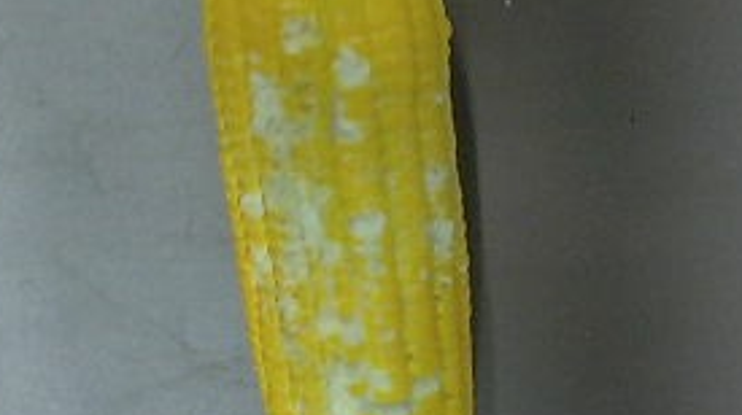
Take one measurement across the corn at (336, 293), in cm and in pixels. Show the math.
Physical size ≈ 4.7 cm
Endpoints: (247, 305), (472, 275)
Size in pixels = √((472 - 247)² + (305 - 275)²) = 227 px
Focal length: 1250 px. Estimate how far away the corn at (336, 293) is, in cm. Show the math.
Distance = focal length · physical size / size in pixels = 1250 · 4.7 / 227 = 25.9 cm
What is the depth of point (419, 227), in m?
0.250
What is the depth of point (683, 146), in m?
0.289
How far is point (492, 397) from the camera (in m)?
0.302
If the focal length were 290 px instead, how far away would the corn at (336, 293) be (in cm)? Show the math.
Distance = focal length · physical size / size in pixels = 290 · 4.7 / 227 = 6.0 cm
